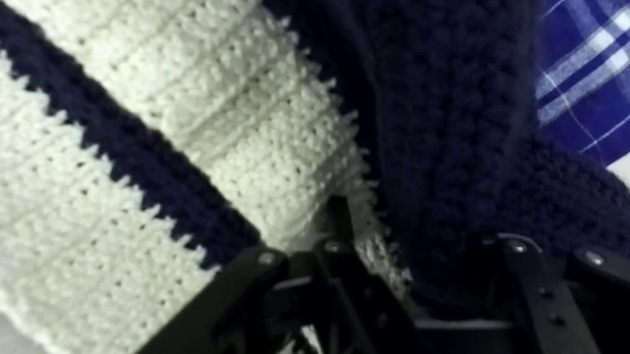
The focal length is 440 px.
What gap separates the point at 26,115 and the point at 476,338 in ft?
0.51

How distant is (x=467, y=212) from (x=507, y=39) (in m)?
0.05

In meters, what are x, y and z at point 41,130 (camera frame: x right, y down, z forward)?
(-0.095, -0.016, 0.154)

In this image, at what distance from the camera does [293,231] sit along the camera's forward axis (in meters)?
0.16

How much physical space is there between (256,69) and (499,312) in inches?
4.22

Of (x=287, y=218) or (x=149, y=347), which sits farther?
(x=287, y=218)

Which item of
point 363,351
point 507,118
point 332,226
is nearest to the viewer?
point 363,351

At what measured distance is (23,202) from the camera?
15.1 cm

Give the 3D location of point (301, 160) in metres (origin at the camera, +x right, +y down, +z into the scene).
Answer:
(-0.005, -0.006, 0.158)

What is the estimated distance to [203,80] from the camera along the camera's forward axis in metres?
0.15

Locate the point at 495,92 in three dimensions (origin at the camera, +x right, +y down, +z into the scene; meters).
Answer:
(0.046, -0.022, 0.113)

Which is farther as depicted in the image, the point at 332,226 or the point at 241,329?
the point at 332,226

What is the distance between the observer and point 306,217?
0.529 feet

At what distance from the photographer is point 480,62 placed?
110mm

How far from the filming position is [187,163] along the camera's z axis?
0.526 ft

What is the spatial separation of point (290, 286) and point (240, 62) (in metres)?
0.08

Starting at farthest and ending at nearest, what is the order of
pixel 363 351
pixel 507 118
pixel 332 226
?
1. pixel 332 226
2. pixel 507 118
3. pixel 363 351

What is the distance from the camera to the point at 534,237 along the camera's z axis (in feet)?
0.44

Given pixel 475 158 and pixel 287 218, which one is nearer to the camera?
pixel 475 158

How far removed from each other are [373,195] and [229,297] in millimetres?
75

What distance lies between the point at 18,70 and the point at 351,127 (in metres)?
0.12

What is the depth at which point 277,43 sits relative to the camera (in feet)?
0.50

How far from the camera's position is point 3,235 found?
14.9 centimetres
